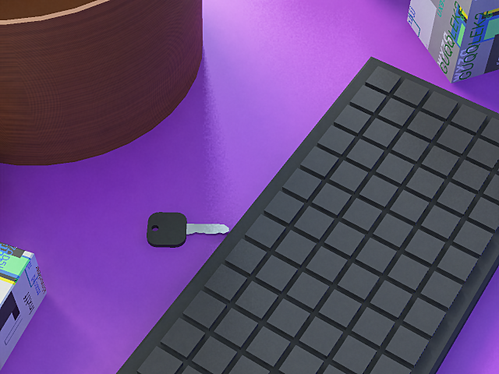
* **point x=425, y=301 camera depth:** 19.1 inches.
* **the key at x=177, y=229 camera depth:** 20.6 inches.
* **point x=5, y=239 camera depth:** 20.6 inches.
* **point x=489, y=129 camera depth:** 21.7 inches.
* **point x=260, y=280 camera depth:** 19.3 inches.
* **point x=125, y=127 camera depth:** 21.7 inches.
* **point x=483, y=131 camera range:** 21.6 inches.
